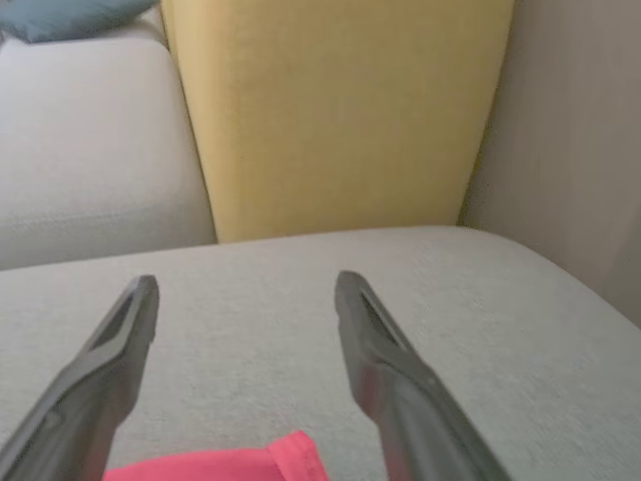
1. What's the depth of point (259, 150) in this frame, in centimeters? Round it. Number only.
46
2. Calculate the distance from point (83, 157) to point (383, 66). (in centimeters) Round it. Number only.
40
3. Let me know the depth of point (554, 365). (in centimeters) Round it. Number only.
30
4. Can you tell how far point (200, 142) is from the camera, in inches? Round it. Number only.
24
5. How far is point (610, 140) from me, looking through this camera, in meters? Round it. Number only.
0.43
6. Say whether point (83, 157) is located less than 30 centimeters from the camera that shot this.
no
